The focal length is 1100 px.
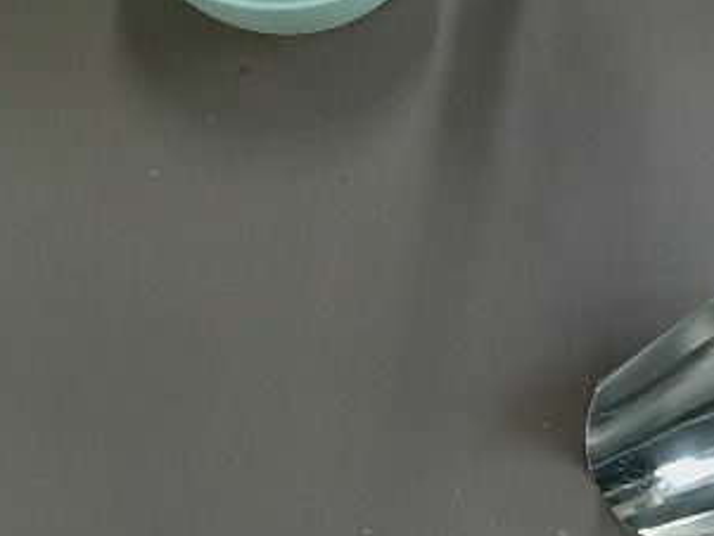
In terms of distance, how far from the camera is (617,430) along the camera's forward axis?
16.15 inches

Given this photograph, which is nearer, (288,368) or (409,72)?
(288,368)

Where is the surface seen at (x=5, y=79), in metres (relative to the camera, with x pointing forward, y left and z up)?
(0.494, 0.145, 0.078)

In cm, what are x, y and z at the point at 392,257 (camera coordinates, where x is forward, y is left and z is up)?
(45.4, -1.5, 0.4)

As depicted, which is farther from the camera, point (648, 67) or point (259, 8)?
point (648, 67)

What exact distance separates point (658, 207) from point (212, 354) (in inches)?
7.57

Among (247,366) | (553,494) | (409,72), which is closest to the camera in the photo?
(553,494)

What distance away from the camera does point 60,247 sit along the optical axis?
0.47m

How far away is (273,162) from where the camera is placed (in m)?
0.47

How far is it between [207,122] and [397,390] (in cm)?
14.0

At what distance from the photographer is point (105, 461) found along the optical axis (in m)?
0.44

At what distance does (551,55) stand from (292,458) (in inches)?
8.01

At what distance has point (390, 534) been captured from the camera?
0.42 metres

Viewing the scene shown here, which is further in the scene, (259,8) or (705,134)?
(705,134)

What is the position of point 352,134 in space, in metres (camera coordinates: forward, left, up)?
(0.473, 0.001, 0.056)

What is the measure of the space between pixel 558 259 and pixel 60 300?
201mm

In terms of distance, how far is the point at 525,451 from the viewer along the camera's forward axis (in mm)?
424

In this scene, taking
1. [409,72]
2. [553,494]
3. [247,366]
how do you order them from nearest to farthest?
[553,494], [247,366], [409,72]

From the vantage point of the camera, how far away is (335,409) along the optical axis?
43.7 centimetres

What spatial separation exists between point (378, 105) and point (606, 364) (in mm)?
146

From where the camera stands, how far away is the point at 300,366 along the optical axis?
17.45 inches

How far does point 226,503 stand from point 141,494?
0.108 feet

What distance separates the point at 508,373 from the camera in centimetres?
43.5
